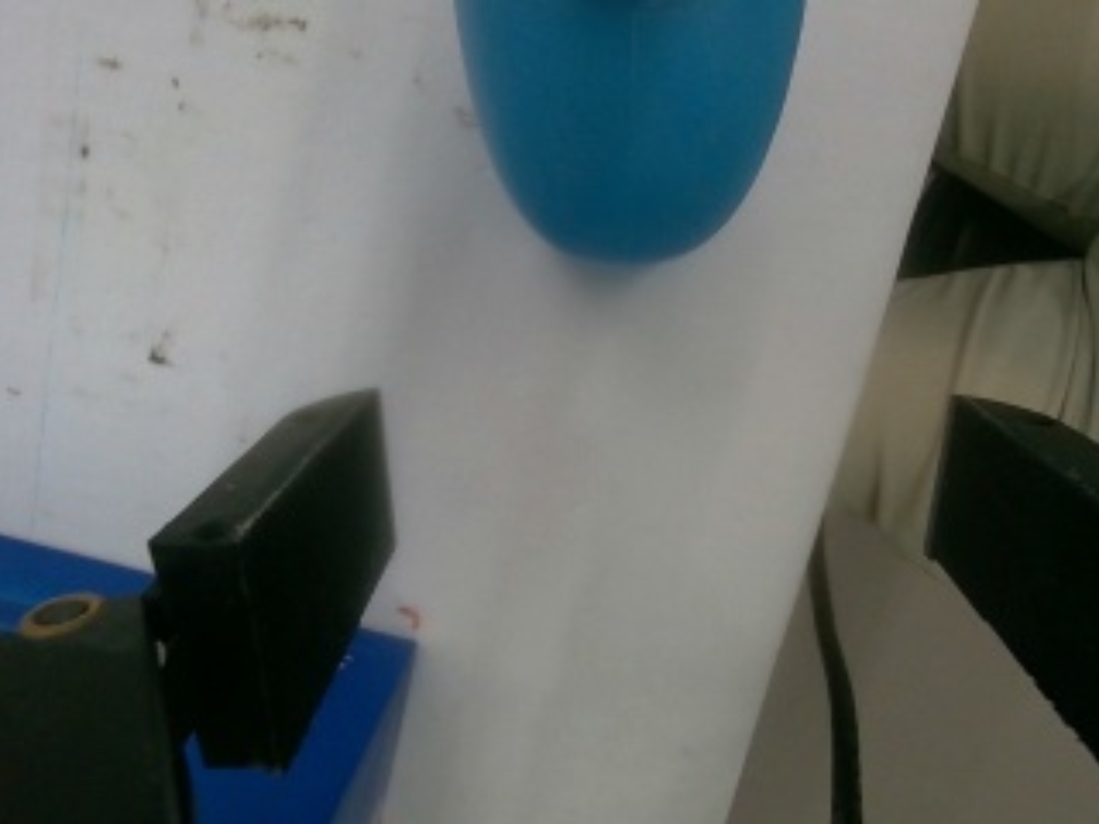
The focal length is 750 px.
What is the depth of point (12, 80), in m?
0.259
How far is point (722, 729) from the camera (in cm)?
30.1
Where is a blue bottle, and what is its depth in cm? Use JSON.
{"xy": [630, 90], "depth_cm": 9.9}
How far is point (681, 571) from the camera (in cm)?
28.9
